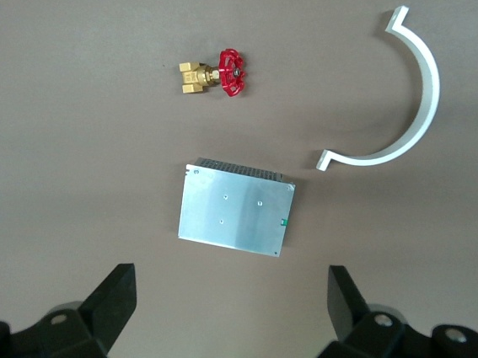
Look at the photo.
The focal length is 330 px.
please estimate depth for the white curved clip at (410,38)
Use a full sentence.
From where the picture was taken, the white curved clip at (410,38) is about 13.6 inches away.
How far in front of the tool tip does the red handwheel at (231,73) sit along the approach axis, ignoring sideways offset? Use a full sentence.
Measured along the approach axis, the fingertips are short of the red handwheel at (231,73) by 7.9 inches.
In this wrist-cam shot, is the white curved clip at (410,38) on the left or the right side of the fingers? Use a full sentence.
The white curved clip at (410,38) is positioned to the gripper's right.
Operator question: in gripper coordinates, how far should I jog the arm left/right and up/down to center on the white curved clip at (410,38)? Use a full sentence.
The sideways and vertical offset from the gripper's axis to the white curved clip at (410,38) is 7.0 inches right and 6.9 inches up.
